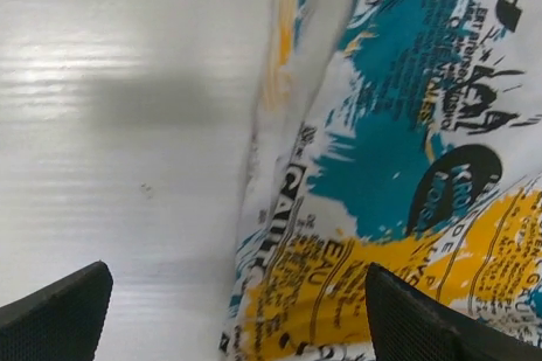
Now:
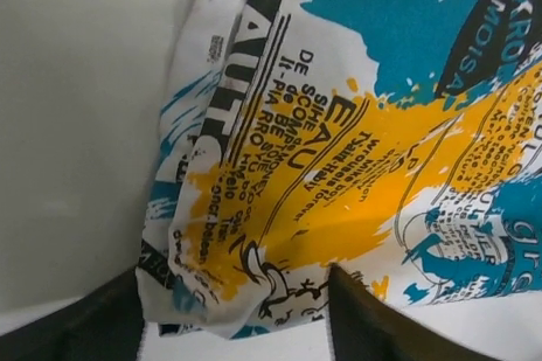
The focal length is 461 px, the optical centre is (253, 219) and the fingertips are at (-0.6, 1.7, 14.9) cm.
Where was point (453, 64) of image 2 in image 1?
[415, 215]
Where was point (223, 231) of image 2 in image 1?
[269, 328]
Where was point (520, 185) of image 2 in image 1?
out of view
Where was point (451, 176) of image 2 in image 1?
[473, 288]
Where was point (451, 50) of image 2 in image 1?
[411, 206]
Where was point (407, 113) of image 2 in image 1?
[386, 247]
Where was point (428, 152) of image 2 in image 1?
[442, 271]
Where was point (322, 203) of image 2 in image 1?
[347, 305]
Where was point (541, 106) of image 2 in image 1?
out of view
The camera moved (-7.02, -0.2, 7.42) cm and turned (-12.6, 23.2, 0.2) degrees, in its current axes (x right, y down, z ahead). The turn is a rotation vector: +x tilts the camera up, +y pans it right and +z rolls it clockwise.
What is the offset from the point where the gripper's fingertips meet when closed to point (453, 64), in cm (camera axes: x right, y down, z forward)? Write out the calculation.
In image 1: (415, 215)
Lens distortion: small
With the camera's turn undone = (415, 215) rotated by (12.6, -23.2, -0.2) degrees = (223, 113)
Shift in x = 223 − 453 = -230 px
Pixels from centre = 223 − 253 = -30 px
Depth = (focal length × move right − pixels from centre × move ahead) ÷ shift = (461 × (-7.02) − (-30) × 7.42) ÷ (-230) = (-3236.22 − (-222.6)) ÷ (-230) = -3013.62 ÷ (-230) = 13.1 cm
Right of the camera = (x − centre x) × depth ÷ focal length = (453 − 253) × 13.1 ÷ 461 = 5.7 cm
Down from the camera = (y − centre y) × depth ÷ focal length = (64 − 219) × 13.1 ÷ 461 = -4.4 cm
Offset = (right, down, depth) − fingertips = (5.7, -4.4, 13.1) − (-0.6, 1.7, 14.9) = (6.3, -6.1, -1.8) cm
Between the fingers? no
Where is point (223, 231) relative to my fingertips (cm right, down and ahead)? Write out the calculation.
In image 1: (269, 328)
Lens distortion: small
With the camera's turn undone = (269, 328) rotated by (12.6, -23.2, -0.2) degrees = (76, 227)
Shift in x = 76 − 223 = -147 px
Pixels from centre = 76 − 253 = -177 px
Depth = (focal length × move right − pixels from centre × move ahead) ÷ shift = (461 × (-7.02) − (-177) × 7.42) ÷ (-147) = (-3236.22 − (-1313.34)) ÷ (-147) = -1922.88 ÷ (-147) = 13.1 cm
Right of the camera = (x − centre x) × depth ÷ focal length = (223 − 253) × 13.1 ÷ 461 = -0.9 cm
Down from the camera = (y − centre y) × depth ÷ focal length = (231 − 219) × 13.1 ÷ 461 = 0.3 cm
Offset = (right, down, depth) − fingertips = (-0.9, 0.3, 13.1) − (-0.6, 1.7, 14.9) = (-0.3, -1.4, -1.8) cm
Between the fingers? no
